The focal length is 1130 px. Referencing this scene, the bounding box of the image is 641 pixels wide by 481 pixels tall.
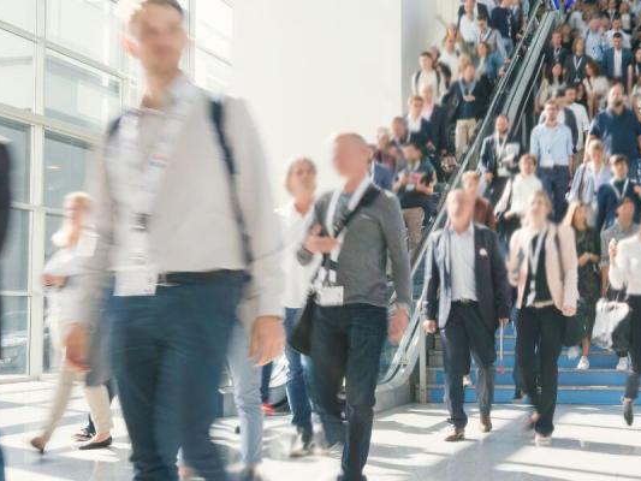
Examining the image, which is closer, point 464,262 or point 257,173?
point 257,173

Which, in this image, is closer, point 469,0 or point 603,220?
point 603,220

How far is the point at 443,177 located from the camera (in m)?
13.1

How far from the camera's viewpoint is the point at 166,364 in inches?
95.1

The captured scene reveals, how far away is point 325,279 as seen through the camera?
206 inches

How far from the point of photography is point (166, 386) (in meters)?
2.41

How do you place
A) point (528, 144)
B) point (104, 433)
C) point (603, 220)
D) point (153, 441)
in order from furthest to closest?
point (528, 144) → point (603, 220) → point (104, 433) → point (153, 441)

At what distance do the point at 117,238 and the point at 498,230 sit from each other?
8.96m

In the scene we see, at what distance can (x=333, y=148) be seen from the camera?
529 cm

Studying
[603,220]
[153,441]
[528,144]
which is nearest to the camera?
[153,441]

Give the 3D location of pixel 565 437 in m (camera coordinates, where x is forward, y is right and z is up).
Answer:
(7.23, 1.59, -1.28)

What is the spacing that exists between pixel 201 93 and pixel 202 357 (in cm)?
59

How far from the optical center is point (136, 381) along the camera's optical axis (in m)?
2.44

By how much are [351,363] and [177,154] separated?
2724mm

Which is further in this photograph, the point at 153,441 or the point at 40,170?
the point at 40,170

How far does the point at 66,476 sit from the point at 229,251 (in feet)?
12.0

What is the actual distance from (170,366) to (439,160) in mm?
10763

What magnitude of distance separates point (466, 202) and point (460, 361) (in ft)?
3.35

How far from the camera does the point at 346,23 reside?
57.1ft

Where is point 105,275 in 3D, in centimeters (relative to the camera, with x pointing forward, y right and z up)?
(258, -48, -8)

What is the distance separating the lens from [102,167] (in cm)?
265

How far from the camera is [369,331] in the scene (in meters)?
5.14

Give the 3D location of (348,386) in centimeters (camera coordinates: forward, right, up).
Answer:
(501, 12, -64)
